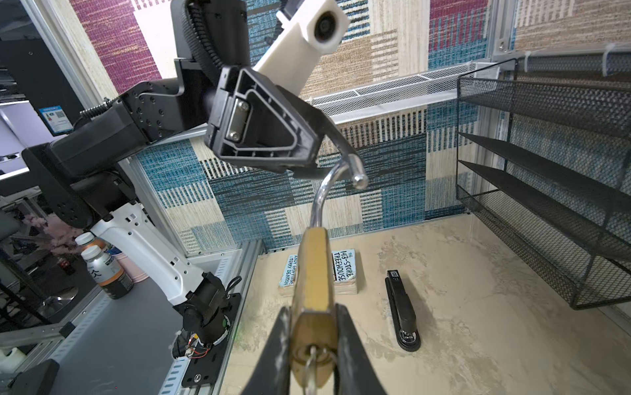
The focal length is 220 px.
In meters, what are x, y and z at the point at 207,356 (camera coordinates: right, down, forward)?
(-0.230, 0.316, 0.476)

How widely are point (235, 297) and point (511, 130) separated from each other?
2.629ft

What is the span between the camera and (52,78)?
24.40 inches

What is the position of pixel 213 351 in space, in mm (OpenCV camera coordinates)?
(-221, 309, 483)

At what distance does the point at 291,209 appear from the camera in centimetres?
75.2

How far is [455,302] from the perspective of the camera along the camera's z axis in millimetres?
469

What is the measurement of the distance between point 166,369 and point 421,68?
89.0cm

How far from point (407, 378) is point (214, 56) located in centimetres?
51.0

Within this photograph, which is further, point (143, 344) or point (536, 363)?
point (143, 344)

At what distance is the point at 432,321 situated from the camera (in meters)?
0.447

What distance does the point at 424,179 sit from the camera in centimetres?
71.1

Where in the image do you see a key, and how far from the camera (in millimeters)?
[311, 363], 68 millimeters

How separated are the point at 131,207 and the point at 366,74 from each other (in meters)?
0.584

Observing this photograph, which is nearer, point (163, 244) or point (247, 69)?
point (247, 69)

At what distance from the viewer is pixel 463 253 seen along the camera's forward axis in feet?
1.872

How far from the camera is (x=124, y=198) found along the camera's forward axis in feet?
1.230

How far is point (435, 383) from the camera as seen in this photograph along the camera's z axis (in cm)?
36.7

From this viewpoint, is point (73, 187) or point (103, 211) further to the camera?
point (103, 211)
